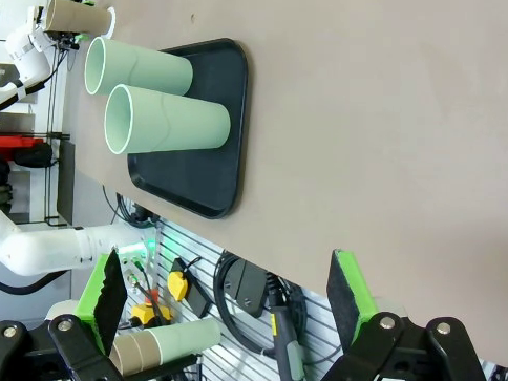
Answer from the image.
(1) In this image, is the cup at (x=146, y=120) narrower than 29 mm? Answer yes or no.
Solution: no
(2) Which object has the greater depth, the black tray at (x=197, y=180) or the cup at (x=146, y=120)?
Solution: black tray
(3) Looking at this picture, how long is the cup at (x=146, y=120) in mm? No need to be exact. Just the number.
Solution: 173
